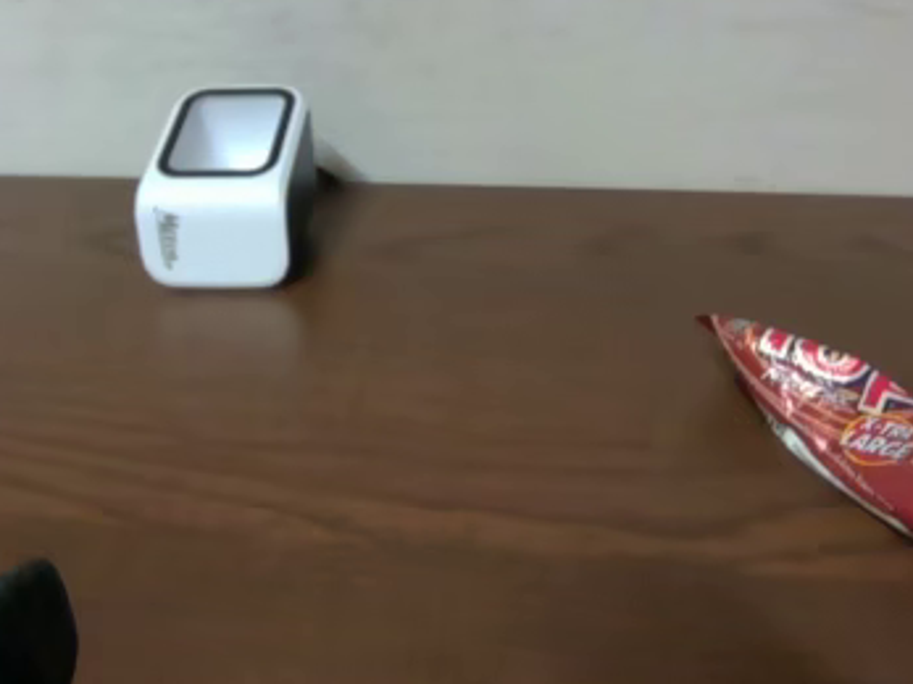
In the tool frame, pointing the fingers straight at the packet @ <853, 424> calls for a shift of 151 mm to the right and 114 mm down.
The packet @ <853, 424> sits 290 mm from the gripper's fingertips.
